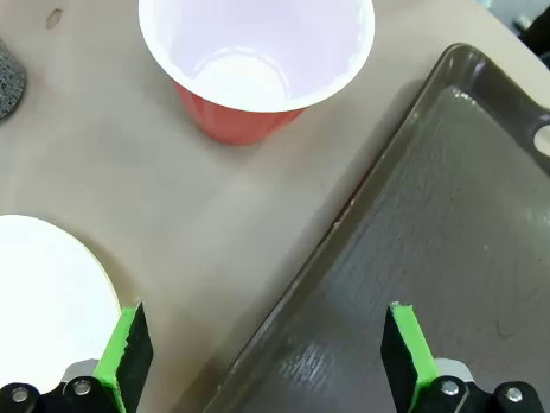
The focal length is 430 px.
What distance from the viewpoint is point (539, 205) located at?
0.942ft

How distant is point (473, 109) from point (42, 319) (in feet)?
1.015

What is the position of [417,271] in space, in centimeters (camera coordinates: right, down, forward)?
(9.1, 4.1, 26.2)

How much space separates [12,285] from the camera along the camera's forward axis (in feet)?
0.603

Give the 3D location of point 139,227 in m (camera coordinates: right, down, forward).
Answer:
(-0.080, 0.012, 0.244)

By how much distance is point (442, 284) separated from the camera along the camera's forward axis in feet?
0.866

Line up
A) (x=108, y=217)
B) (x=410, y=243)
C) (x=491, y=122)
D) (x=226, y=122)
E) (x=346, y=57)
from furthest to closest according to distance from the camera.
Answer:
(x=491, y=122) → (x=410, y=243) → (x=108, y=217) → (x=226, y=122) → (x=346, y=57)

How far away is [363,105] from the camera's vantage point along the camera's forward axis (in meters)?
0.279

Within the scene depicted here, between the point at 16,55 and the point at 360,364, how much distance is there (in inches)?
12.02

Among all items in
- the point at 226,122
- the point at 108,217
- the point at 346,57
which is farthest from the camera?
the point at 108,217

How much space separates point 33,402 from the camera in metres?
0.082

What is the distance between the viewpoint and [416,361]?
0.104 m

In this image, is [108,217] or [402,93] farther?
[402,93]

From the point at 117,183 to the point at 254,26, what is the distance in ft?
0.406

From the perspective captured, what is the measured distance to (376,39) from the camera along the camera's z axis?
0.945 feet

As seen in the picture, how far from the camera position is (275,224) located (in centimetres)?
25.8

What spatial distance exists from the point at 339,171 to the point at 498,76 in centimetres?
14.0

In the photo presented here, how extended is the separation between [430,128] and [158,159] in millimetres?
183

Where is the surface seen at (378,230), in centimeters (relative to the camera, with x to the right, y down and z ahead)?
(6.5, 1.5, 26.2)

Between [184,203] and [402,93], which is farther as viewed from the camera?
[402,93]

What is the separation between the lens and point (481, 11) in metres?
0.312

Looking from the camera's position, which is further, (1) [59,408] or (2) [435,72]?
(2) [435,72]

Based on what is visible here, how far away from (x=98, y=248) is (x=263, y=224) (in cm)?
10.0
